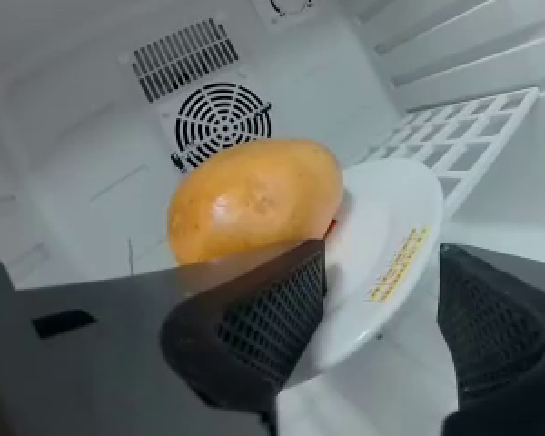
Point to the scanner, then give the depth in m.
not visible

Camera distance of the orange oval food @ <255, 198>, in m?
0.111

